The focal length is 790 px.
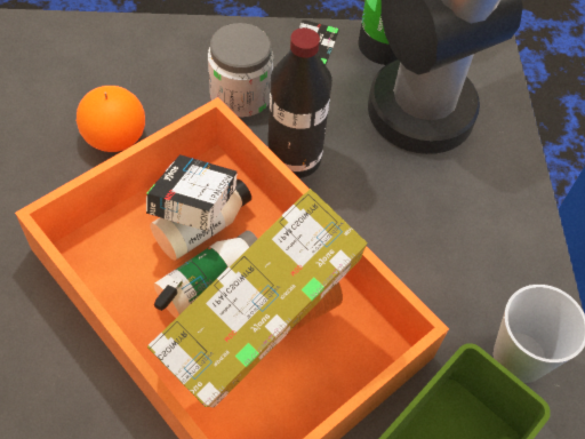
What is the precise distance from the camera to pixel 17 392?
80.9cm

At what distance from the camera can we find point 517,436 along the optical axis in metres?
0.81

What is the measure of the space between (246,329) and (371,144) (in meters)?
0.39

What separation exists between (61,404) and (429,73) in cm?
53.9

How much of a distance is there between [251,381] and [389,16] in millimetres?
432

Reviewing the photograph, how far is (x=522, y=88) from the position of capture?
3.503 feet

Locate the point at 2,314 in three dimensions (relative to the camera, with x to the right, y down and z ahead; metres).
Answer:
(-0.305, 0.101, 0.853)

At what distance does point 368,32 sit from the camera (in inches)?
41.19

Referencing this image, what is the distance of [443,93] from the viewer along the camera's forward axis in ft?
3.09

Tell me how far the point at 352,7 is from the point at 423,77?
1.24m

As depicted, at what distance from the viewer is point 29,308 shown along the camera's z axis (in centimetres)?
85.9

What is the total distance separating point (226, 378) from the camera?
0.69 metres

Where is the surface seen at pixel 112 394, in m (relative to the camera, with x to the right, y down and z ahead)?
(-0.182, 0.177, 0.812)

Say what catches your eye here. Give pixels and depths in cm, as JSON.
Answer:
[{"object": "bottle", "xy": [299, 104], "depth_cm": 85.0}, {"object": "plug", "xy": [168, 294], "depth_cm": 80.8}, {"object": "cup", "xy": [539, 332], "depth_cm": 85.1}, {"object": "box", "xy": [258, 300], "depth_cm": 70.4}]

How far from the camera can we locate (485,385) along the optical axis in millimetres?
795
